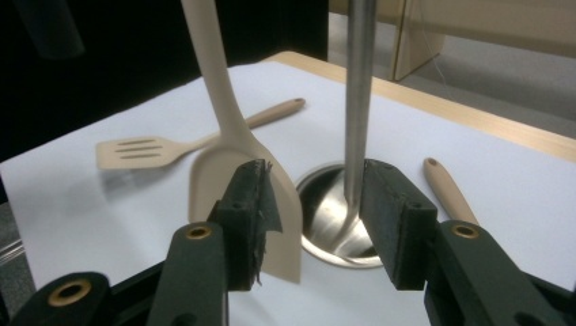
> The spot at (280, 69) is how far from the camera (mm)?
604 mm
> For this image, determine the depth of the spot at (549, 209). (in mm)
299 mm
> Could you estimate how far the spot at (525, 156) is from the camera (mm)?
357 mm
> Camera-to-spot at (387, 48) range (mm)?
2155 mm
> The spot at (298, 91) — depth (mm)?
530 mm
> Estimate how far from the lens the spot at (541, 256) is. (in mm)
264 mm
> How far is the spot at (154, 208) located from the spot at (280, 69) (mm)?
381 mm
> How much is the distance from the spot at (525, 156) to the spot at (387, 48) (mm)?
2037 mm
